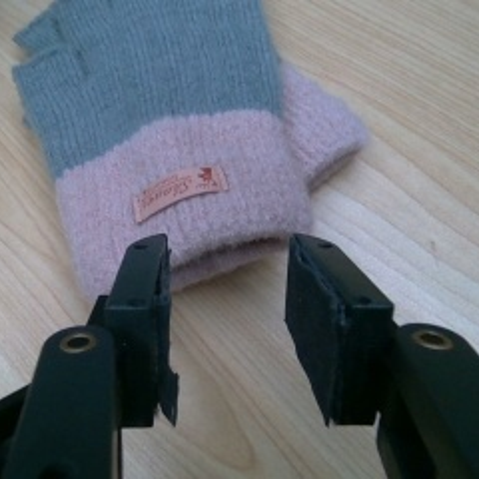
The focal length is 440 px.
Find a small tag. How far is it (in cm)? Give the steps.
Position in the image: (192, 182)
Opposite edges: (134, 206), (222, 173)
Size in the image = sqrt((222 - 134)**2 + (206 - 173)**2) = 94 px
Physical size ~ 3.1 cm
Depth = focal length * physical size / size in the image = 440 * 3.1 / 94 = 14.5 cm
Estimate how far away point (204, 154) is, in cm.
14.6
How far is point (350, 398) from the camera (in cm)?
7.3
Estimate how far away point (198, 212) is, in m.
0.137
